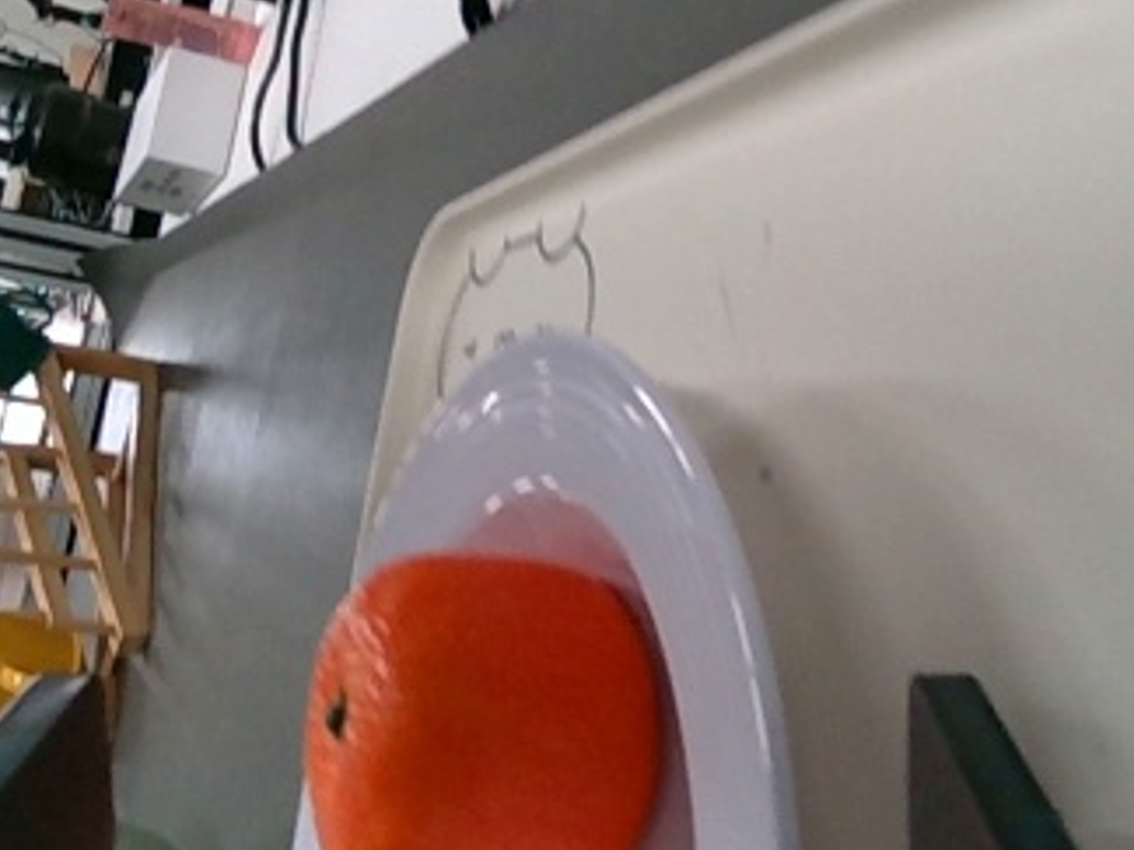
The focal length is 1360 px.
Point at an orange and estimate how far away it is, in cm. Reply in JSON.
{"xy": [484, 690], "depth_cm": 23.9}
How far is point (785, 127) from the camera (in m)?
0.28
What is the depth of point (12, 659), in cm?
89.1
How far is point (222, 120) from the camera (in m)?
1.06
